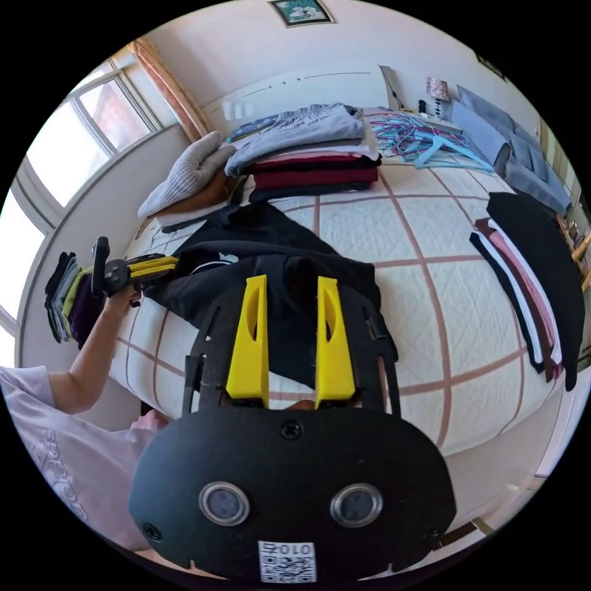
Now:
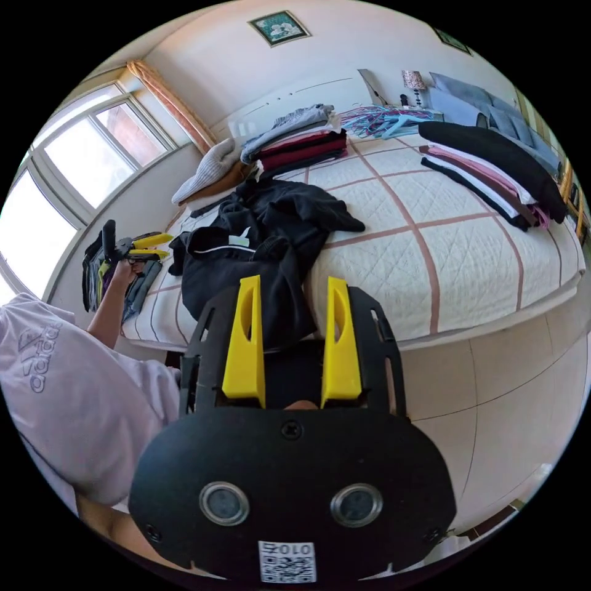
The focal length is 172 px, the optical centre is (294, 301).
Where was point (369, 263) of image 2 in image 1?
hidden
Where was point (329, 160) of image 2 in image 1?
[349, 192]
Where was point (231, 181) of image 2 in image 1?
[211, 198]
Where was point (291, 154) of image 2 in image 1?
[298, 176]
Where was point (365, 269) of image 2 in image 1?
hidden
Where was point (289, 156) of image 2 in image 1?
[294, 177]
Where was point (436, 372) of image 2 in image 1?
hidden
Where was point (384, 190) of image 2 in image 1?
[429, 297]
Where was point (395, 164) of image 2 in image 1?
[441, 234]
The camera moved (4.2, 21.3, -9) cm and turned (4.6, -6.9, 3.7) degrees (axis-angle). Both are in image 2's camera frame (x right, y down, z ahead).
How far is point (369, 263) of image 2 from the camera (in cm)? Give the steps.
In image 1: hidden, so can't triangulate
Depth: about 22.1 cm
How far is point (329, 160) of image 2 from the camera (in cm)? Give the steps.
In image 1: (349, 192)
Lens distortion: too large to triangulate
Depth: about 43.4 cm
